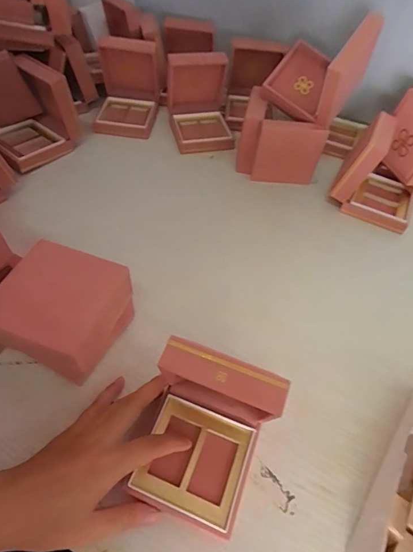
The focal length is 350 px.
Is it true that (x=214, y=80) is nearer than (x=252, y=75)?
Yes

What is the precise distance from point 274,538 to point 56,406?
21.4 centimetres

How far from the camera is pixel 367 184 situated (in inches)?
20.23

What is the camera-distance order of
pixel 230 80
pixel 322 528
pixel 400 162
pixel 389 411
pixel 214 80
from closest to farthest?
1. pixel 322 528
2. pixel 389 411
3. pixel 400 162
4. pixel 214 80
5. pixel 230 80

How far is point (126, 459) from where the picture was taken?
252 mm

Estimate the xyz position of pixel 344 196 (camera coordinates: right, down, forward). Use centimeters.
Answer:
(18.9, -10.8, 47.4)

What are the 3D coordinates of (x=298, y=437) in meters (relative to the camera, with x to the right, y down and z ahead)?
(0.084, 0.146, 0.315)

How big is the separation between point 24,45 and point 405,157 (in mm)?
532

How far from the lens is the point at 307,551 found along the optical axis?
0.27m

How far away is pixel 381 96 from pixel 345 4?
0.15 meters

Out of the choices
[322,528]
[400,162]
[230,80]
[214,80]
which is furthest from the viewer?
[230,80]

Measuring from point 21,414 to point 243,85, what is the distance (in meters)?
0.60

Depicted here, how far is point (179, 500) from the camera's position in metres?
0.27

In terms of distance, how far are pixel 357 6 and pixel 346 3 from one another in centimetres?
1.7

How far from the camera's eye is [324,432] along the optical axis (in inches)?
12.57

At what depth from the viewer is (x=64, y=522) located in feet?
0.76

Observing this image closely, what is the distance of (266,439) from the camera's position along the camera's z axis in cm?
31.0

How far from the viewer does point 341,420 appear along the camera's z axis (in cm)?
32.7

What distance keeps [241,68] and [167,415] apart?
22.03 inches

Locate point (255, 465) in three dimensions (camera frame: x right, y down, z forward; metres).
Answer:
(0.042, 0.162, 0.298)

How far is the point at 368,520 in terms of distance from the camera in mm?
279

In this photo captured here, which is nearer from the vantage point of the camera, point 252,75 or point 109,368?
point 109,368

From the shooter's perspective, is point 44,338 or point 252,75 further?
point 252,75
